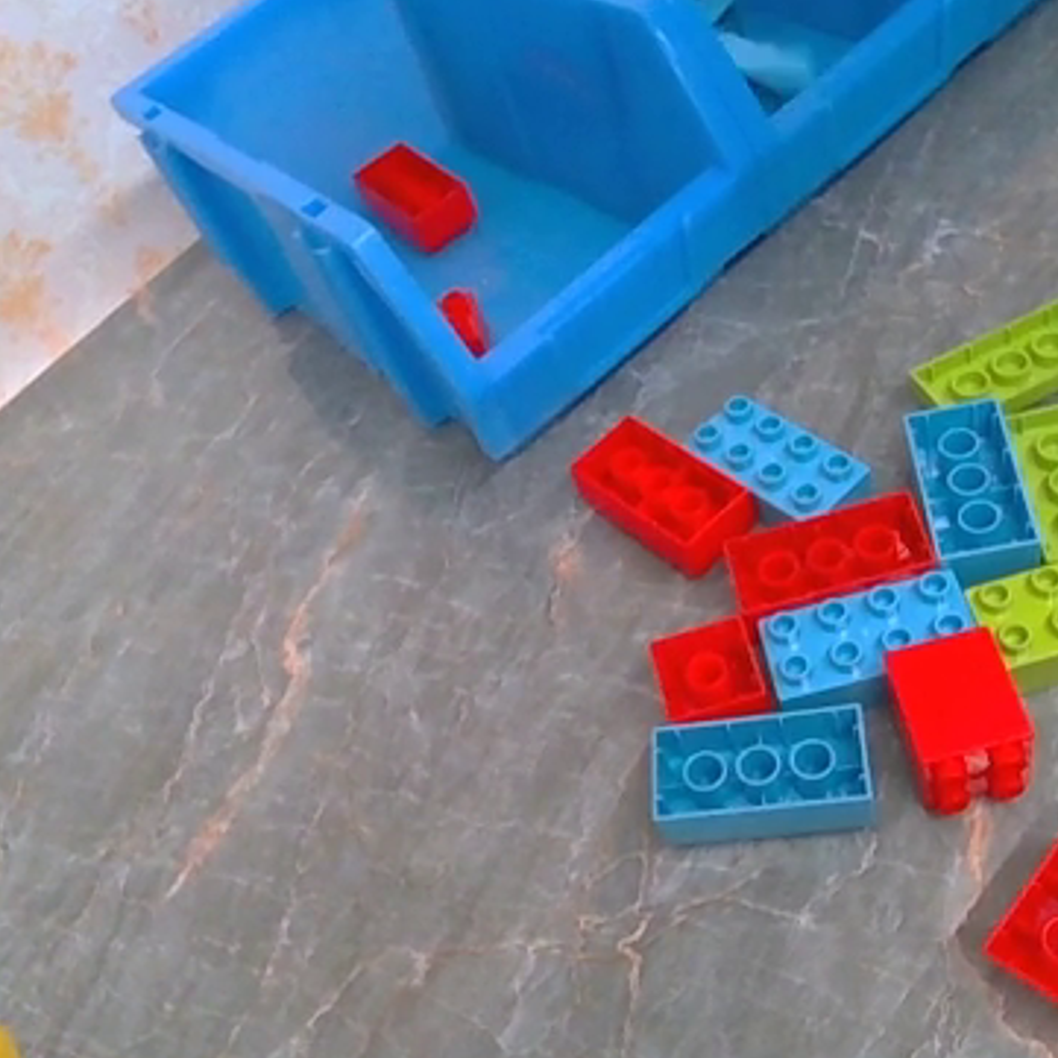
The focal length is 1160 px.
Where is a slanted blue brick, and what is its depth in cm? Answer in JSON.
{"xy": [775, 775], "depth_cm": 33.6}
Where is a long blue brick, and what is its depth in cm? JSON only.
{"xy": [825, 649], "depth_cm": 36.2}
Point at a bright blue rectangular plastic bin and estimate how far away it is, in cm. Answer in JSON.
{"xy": [567, 77], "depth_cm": 48.4}
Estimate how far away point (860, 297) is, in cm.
46.7
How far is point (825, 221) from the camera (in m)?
0.498
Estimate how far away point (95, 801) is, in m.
0.436
